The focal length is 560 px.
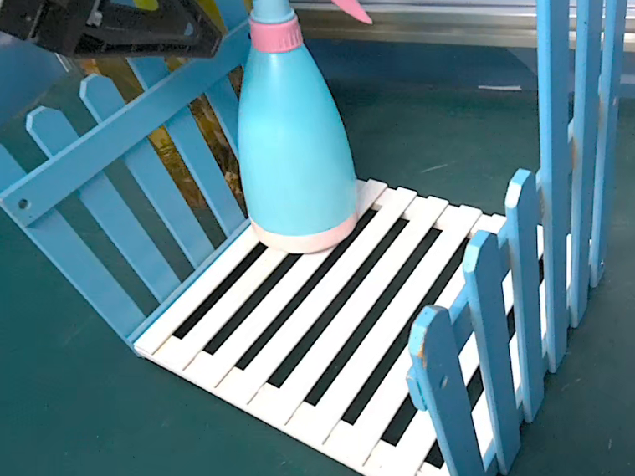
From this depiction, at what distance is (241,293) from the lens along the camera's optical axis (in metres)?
0.475

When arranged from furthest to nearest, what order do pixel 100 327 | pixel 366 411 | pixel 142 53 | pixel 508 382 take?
pixel 100 327 → pixel 366 411 → pixel 142 53 → pixel 508 382

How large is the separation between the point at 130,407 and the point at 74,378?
0.213 ft

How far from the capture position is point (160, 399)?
1.437ft

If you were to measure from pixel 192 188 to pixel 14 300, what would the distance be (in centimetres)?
19.6

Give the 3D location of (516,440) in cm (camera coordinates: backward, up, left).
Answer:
(-30.3, -11.0, -11.6)

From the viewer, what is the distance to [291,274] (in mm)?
474

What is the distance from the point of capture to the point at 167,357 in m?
0.450

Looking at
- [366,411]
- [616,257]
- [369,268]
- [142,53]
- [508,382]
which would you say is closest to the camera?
[508,382]

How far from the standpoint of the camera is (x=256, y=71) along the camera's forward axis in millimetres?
424

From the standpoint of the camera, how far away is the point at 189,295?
1.591ft

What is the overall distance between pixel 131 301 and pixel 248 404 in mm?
113

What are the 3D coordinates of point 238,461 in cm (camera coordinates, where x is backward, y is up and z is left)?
(-37.8, -13.7, 4.9)

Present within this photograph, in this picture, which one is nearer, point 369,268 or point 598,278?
point 598,278

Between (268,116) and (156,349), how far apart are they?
180 millimetres

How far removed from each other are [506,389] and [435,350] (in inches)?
3.28

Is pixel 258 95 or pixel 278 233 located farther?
pixel 278 233

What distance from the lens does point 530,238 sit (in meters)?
0.252

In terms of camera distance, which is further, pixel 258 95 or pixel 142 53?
pixel 258 95

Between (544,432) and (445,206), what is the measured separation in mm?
213

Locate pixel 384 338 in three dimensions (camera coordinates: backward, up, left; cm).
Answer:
(-40.1, -6.7, -5.0)

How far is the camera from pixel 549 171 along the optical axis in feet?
0.814

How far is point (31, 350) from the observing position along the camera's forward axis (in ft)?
1.705
